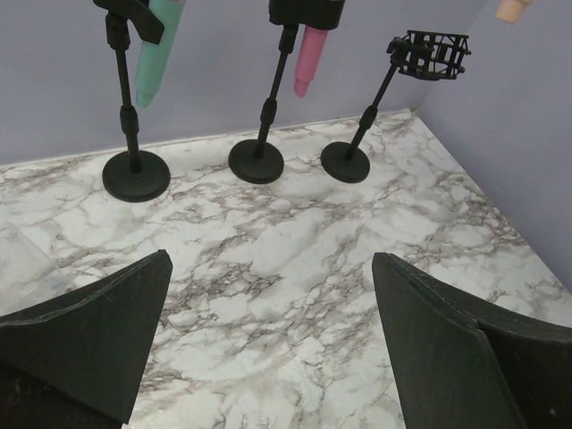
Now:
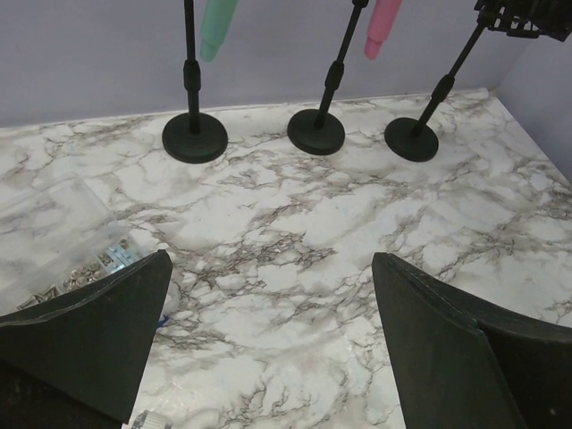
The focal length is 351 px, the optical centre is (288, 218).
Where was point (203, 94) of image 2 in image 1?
[141, 134]
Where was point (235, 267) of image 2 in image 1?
[187, 303]
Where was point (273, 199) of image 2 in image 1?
[220, 232]
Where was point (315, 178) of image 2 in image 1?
[258, 207]
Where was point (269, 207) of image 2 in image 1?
[216, 240]
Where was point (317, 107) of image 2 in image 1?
[256, 138]
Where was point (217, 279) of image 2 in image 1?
[170, 317]
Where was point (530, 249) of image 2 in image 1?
[454, 256]
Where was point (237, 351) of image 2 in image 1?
[194, 387]
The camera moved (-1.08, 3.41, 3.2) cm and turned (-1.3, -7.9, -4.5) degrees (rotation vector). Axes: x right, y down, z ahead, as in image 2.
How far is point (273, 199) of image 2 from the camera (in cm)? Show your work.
In image 1: (220, 232)
Lens distortion: small
With the camera's turn undone = (220, 232) rotated by (1.3, 7.9, 4.5) degrees = (269, 220)
Parallax in y = 220 − 199 = 21 px
Pixels from centre = 220 − 218 = 2 px
Depth = (focal length × move down − pixels from centre × move ahead) / parallax = (351 × 3.41 − 2 × 3.2) / 21 = (1196.91 − 6.4) / 21 = 1190.51 / 21 = 56.7 cm
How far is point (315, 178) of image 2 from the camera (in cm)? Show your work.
In image 1: (258, 207)
Lens distortion: small
With the camera's turn undone = (258, 207) rotated by (1.3, 7.9, 4.5) degrees = (308, 199)
Parallax in y = 199 − 178 = 21 px
Pixels from centre = 199 − 218 = -19 px
Depth = (focal length × move down − pixels from centre × move ahead) / parallax = (351 × 3.41 − (-19) × 3.2) / 21 = (1196.91 − (-60.8)) / 21 = 1257.71 / 21 = 59.9 cm
